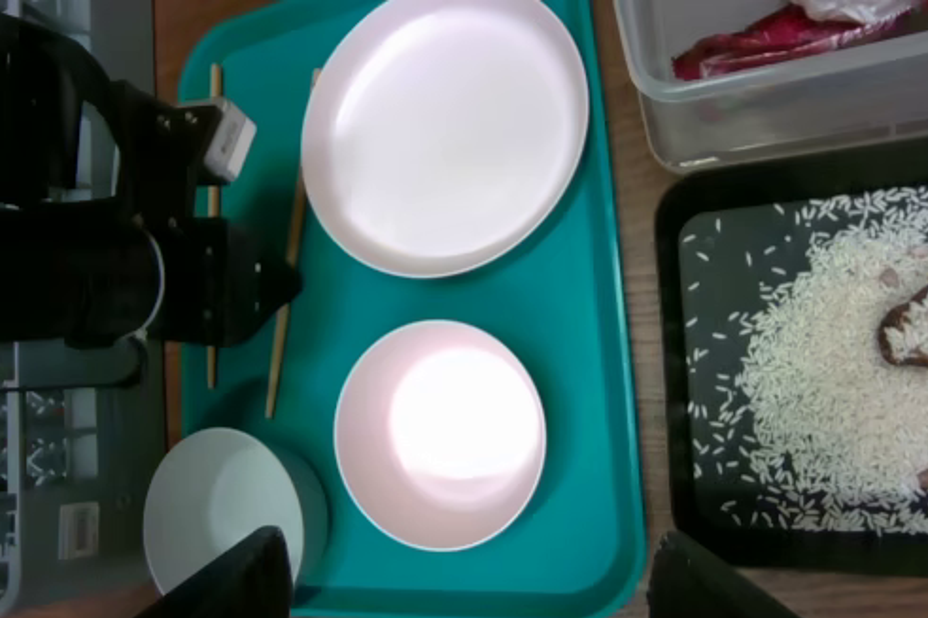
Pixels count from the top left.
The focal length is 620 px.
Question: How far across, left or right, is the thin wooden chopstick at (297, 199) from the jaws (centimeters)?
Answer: 11.9 left

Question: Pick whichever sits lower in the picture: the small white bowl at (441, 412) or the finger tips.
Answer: the finger tips

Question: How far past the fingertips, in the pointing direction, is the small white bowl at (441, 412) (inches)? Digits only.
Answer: 9.3

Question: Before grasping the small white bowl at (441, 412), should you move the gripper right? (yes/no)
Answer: no

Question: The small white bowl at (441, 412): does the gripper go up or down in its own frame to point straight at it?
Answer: down

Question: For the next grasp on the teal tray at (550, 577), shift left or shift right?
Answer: right

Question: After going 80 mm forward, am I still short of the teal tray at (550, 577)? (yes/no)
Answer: yes

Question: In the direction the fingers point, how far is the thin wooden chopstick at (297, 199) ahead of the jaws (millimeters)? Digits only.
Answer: 349

